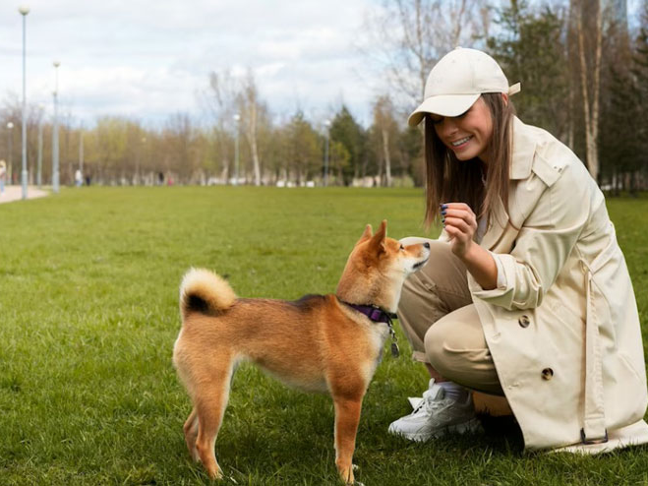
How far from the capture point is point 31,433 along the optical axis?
3.44 m

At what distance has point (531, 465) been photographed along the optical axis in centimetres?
306

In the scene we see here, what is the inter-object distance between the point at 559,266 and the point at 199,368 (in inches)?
64.2

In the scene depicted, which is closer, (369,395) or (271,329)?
(271,329)

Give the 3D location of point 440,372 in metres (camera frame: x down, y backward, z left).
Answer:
(0.63, -3.33, -0.57)

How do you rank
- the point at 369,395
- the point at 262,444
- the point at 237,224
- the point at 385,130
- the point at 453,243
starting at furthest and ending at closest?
the point at 385,130
the point at 237,224
the point at 369,395
the point at 262,444
the point at 453,243

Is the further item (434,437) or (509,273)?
(434,437)

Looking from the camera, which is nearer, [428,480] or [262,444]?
[428,480]

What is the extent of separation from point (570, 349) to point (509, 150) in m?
0.94

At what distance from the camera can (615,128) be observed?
129 ft

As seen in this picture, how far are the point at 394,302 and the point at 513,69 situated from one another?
120 feet

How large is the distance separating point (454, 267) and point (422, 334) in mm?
411

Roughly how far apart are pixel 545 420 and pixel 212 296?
1576mm

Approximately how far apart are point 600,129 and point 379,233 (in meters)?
41.6

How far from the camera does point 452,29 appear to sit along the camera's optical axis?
121 feet

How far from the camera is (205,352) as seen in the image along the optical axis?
2.81m

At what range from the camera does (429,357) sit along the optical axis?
3.29m

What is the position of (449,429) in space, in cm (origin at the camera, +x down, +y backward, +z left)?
(98, -358, -66)

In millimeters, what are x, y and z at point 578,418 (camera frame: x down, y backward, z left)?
(800, -3088, -1161)

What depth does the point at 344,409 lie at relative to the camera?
2.92 metres

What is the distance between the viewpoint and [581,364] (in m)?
3.06

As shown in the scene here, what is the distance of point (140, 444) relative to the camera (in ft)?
11.0

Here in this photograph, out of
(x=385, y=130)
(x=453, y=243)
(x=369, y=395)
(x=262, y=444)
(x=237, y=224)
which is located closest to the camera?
(x=453, y=243)
